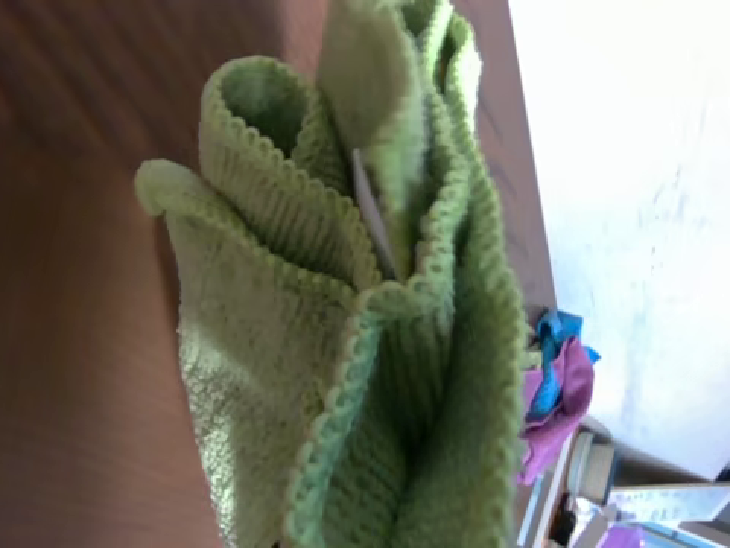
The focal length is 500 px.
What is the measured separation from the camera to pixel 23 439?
6.41 inches

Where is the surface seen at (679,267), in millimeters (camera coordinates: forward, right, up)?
(668, 433, 9)

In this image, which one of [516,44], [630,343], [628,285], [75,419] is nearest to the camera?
[75,419]

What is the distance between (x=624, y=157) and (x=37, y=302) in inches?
22.11

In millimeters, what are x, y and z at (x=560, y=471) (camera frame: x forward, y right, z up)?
(1288, 517, -522)

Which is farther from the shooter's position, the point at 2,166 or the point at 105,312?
the point at 105,312

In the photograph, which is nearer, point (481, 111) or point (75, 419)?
point (75, 419)

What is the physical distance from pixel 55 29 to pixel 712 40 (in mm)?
475

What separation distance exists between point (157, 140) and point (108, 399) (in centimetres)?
9.8

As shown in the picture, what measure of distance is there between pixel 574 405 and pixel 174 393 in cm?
62.3

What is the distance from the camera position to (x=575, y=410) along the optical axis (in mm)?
685

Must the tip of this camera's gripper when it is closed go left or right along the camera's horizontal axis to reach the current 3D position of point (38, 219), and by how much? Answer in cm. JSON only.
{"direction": "left", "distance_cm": 10.2}

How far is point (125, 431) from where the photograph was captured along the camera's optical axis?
0.638ft

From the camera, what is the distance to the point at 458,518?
0.210ft

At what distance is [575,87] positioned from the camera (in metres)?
0.480

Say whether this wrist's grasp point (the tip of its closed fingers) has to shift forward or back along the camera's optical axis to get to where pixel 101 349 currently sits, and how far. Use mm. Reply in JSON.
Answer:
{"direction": "forward", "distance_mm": 84}

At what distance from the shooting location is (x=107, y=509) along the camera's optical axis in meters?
0.194

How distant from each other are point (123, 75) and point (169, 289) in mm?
80

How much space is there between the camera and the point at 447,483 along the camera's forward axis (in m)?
0.070

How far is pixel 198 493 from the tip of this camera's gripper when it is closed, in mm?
175

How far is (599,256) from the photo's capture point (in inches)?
27.98

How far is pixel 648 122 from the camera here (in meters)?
0.488

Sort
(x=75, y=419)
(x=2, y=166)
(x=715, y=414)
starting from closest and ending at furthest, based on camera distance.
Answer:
(x=2, y=166)
(x=75, y=419)
(x=715, y=414)

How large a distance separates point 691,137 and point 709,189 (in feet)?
0.269

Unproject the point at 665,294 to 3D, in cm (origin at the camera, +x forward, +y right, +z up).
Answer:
(73.2, 45.3, -3.1)

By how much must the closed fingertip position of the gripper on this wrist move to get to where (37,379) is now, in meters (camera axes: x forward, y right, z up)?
(0.068, -0.109, -0.001)
